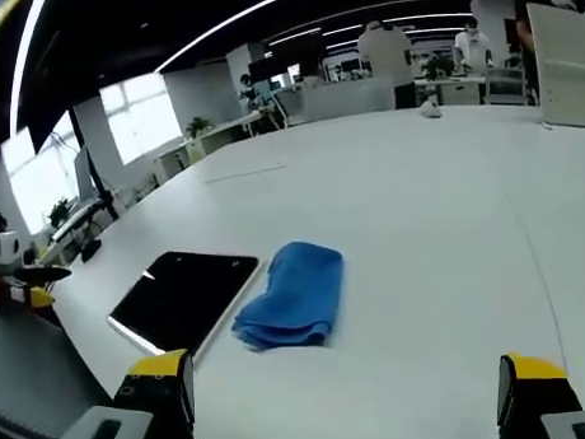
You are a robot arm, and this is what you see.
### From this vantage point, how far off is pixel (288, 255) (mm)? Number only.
251

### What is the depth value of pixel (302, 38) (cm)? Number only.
243.8

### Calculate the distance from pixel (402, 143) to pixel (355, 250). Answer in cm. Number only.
38.1

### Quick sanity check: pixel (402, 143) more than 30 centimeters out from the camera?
yes

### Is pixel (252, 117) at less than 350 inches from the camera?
yes

